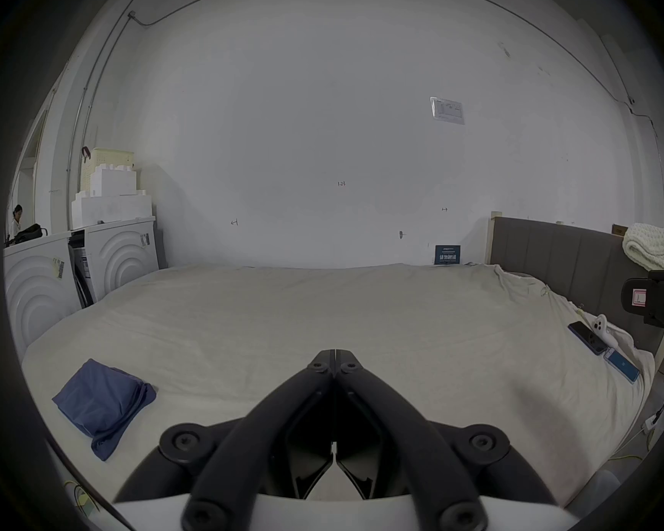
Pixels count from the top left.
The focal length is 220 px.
Tell me how far it is between the point at (231, 97) and the point at (352, 383). Answer in cm. A rough figure will do.
=> 158
what depth is the point at (352, 383) at
Answer in cm. A rough figure will do.
=> 8
Report the depth value at the point at (439, 188). Answer in cm. A rough figure will do.
=> 111
Need to know how much deeper the point at (231, 97) is than the point at (355, 296). Answer in cm. A rough figure will do.
=> 23
